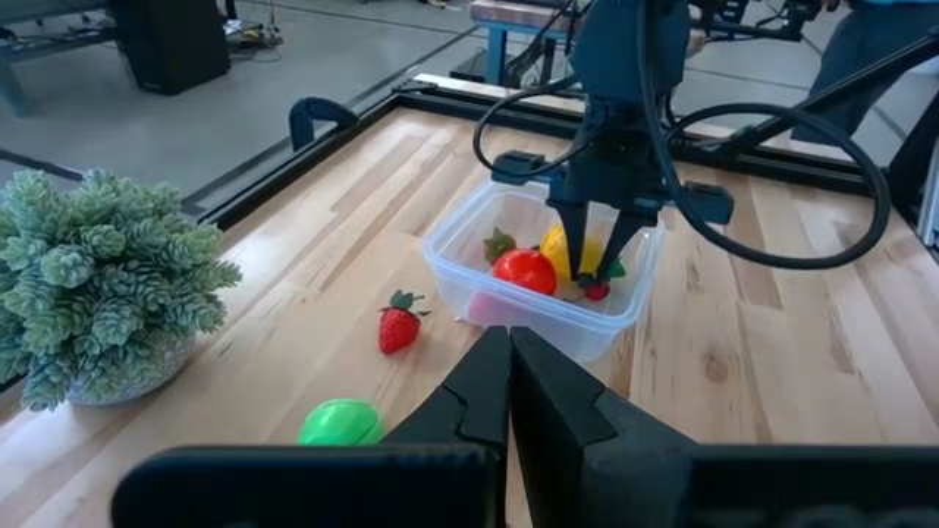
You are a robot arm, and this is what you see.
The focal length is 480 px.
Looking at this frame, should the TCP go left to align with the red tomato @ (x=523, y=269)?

No.

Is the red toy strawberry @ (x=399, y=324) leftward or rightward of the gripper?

left

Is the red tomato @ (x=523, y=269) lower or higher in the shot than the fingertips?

Higher.

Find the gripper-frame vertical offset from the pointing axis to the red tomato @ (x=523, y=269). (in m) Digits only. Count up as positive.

-0.078

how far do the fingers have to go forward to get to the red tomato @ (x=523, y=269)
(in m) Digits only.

0.268

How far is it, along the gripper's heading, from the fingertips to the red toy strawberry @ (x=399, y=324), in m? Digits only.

0.229

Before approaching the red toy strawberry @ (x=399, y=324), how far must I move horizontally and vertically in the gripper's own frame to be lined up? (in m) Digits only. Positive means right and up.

-0.067, -0.108

